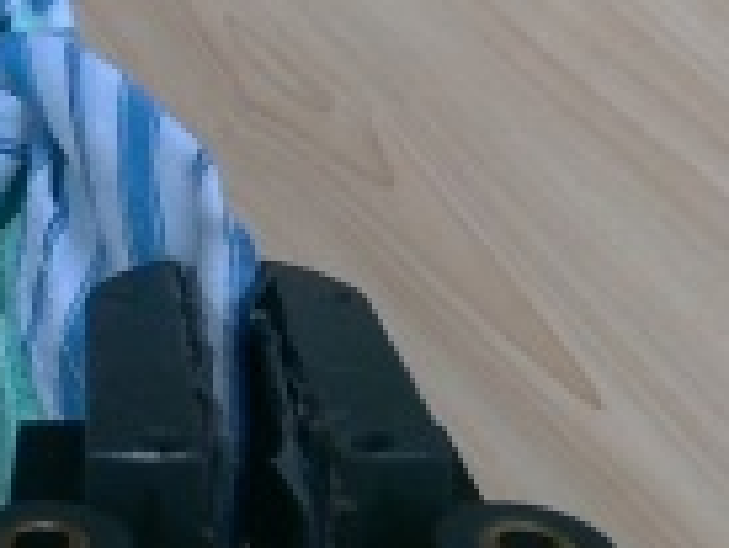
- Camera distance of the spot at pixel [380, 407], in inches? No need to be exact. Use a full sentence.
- The estimated depth of the spot at pixel [380, 407] from the camera is 3 inches.
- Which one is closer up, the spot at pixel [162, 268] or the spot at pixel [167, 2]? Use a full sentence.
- Measured from the camera, the closer of the spot at pixel [162, 268] and the spot at pixel [167, 2] is the spot at pixel [162, 268].
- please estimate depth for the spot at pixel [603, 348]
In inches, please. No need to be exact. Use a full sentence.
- Relative to the camera, the spot at pixel [603, 348] sits at a depth of 11 inches.
